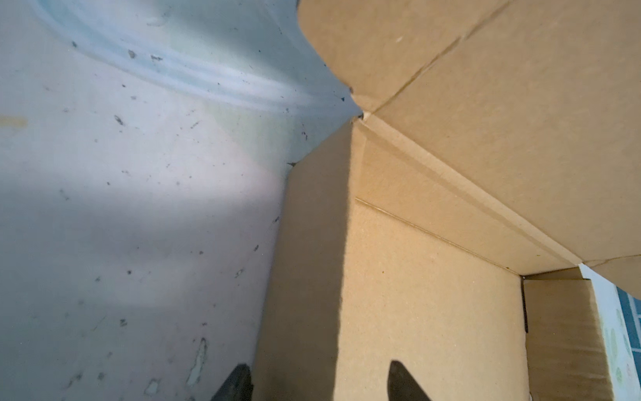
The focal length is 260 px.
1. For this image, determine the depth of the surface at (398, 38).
3 in
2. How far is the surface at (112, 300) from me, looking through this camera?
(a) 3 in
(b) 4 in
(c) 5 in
b
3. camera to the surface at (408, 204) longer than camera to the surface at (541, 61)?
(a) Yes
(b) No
a
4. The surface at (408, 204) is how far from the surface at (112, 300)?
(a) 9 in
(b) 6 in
b
